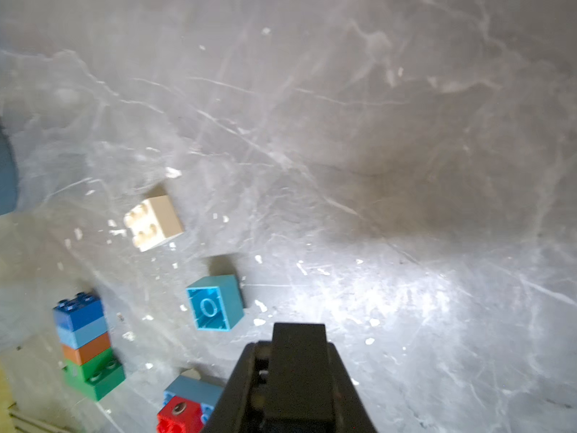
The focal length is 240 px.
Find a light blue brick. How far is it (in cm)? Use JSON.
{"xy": [214, 304], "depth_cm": 17.7}
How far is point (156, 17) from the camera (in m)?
0.18
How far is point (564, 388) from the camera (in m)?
0.12
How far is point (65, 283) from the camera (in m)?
0.31
